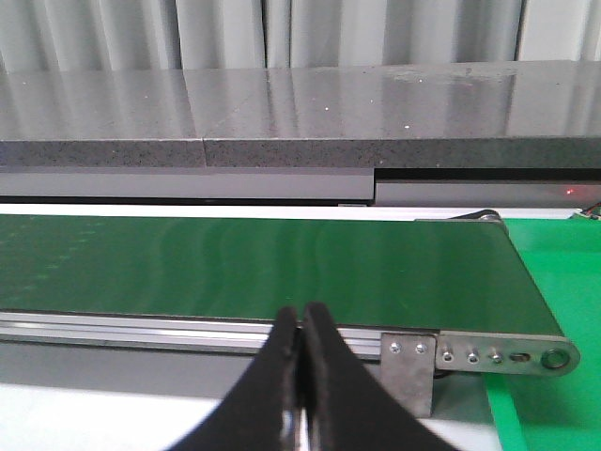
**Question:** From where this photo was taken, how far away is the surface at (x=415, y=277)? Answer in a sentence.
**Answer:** The estimated depth of the surface at (x=415, y=277) from the camera is 34.0 centimetres.

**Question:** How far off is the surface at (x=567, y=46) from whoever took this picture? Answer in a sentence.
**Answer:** The range from the camera to the surface at (x=567, y=46) is 105.3 centimetres.

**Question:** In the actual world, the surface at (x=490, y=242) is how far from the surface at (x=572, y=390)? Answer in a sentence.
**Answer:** distance from the surface at (x=490, y=242) to the surface at (x=572, y=390) is roughly 11.9 centimetres

